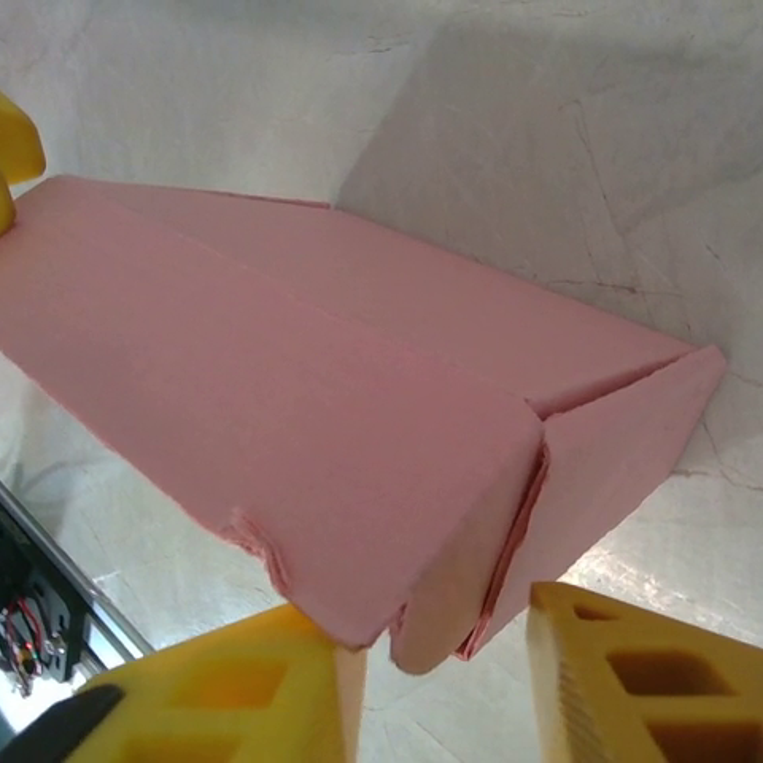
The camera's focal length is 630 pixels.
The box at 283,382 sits 1.7 inches from the gripper's fingertips.
